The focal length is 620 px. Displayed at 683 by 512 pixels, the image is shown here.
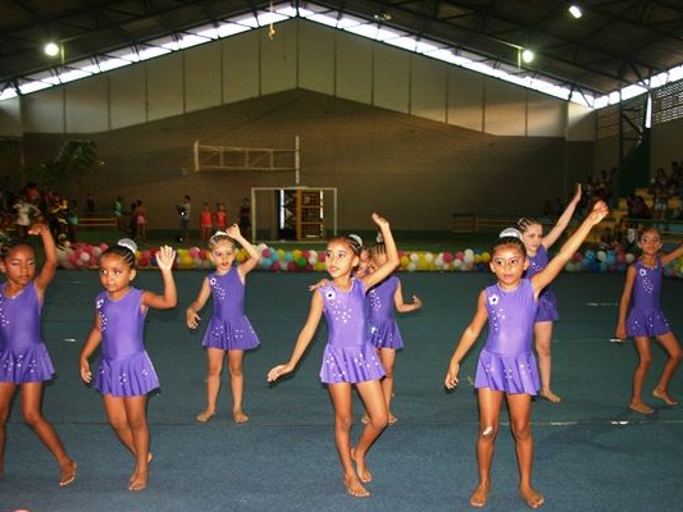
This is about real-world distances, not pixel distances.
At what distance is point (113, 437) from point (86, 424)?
1.36 feet

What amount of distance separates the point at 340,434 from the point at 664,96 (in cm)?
2326

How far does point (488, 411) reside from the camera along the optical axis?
359 cm

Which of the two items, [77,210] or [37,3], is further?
[77,210]

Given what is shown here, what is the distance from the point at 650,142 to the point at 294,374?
2211 cm

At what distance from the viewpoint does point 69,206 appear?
2216 centimetres

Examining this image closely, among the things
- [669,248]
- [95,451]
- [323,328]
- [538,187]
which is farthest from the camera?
[538,187]

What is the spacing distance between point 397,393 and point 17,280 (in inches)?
136

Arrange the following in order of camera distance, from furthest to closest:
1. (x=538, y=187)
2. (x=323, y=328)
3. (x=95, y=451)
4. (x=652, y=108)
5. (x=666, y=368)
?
1. (x=538, y=187)
2. (x=652, y=108)
3. (x=323, y=328)
4. (x=666, y=368)
5. (x=95, y=451)

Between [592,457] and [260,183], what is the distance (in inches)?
922

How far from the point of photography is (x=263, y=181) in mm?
26736

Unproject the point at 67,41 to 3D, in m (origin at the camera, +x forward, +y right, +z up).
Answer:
(22.40, -9.83, 7.70)

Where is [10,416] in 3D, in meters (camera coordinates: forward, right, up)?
(5.16, -2.73, -1.33)

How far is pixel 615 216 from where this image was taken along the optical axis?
22.7 meters

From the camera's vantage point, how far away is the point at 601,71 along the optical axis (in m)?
23.1

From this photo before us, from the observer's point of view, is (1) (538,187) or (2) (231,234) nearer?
(2) (231,234)

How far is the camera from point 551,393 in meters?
5.76

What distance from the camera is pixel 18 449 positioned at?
4465mm

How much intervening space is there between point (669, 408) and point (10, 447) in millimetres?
5289

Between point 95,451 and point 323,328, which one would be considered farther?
point 323,328

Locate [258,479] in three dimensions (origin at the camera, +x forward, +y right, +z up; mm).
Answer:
(3993, -533, -1432)

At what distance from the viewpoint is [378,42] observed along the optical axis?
1029 inches

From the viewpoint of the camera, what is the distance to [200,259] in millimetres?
15800
